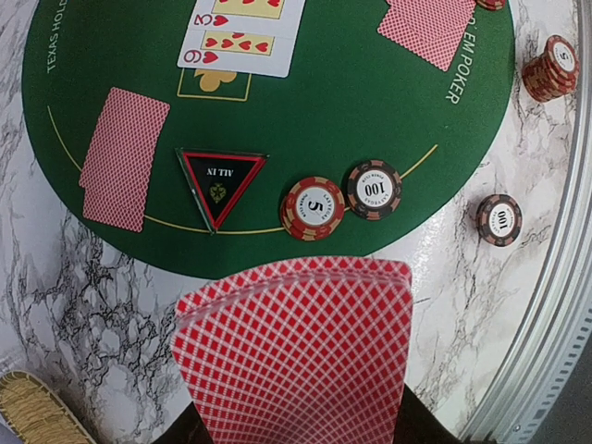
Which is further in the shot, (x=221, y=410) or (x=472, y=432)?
(x=472, y=432)

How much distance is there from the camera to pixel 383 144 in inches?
8.47

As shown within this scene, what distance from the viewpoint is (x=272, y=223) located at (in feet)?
0.732

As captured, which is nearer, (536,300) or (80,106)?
(80,106)

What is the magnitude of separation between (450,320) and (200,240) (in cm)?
21.3

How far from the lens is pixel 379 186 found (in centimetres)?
21.2

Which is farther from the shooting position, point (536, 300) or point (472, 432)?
point (472, 432)

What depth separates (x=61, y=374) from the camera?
9.76 inches

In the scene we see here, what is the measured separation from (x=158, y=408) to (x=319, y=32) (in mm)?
362

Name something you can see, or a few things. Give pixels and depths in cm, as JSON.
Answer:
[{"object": "black triangular marker", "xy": [222, 185], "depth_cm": 21.5}]

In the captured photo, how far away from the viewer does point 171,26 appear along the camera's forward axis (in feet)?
0.664

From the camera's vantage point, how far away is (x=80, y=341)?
0.793 feet

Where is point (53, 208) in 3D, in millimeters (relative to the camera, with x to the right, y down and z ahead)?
(-229, -18, 224)

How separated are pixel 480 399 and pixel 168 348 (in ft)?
0.997

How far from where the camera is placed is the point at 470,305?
0.233 meters

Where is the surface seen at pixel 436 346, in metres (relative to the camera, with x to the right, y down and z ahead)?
(0.115, 0.101, 0.238)

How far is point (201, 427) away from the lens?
60mm

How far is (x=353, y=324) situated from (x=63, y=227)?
0.281 m
